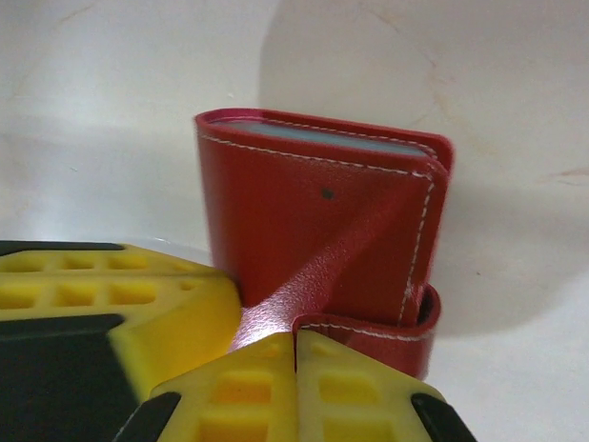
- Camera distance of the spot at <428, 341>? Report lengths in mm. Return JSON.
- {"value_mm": 97}
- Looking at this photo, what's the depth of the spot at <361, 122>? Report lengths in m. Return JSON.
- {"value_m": 0.11}
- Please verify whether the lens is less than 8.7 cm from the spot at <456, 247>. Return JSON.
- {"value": false}
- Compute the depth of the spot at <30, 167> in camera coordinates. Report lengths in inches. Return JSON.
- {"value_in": 7}
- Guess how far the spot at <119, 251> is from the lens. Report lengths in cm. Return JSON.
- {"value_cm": 11}
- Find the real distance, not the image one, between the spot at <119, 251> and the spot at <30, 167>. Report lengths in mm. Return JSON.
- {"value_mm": 95}
